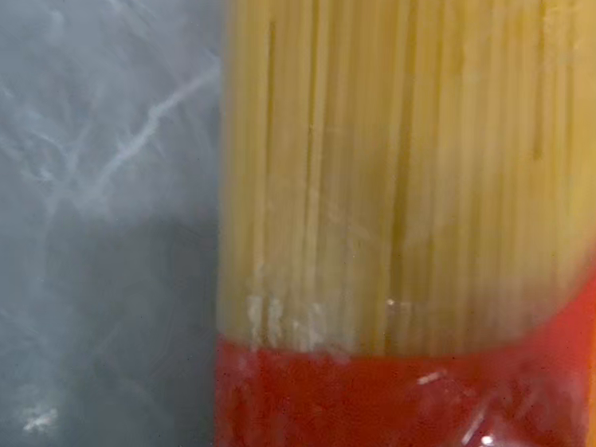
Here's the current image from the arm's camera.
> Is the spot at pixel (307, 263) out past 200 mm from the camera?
No.
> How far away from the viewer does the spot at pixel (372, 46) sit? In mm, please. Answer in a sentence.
The distance between the lens and the spot at pixel (372, 46) is 95 mm.
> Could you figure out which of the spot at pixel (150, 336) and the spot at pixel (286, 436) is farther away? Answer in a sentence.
Checking the spot at pixel (150, 336) against the spot at pixel (286, 436), the farther from the camera turns out to be the spot at pixel (150, 336).
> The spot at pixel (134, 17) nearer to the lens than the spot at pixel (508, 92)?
No.
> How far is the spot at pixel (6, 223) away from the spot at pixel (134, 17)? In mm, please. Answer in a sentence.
The distance of the spot at pixel (6, 223) from the spot at pixel (134, 17) is about 48 mm.
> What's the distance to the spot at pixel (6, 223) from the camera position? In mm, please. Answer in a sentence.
The depth of the spot at pixel (6, 223) is 118 mm.
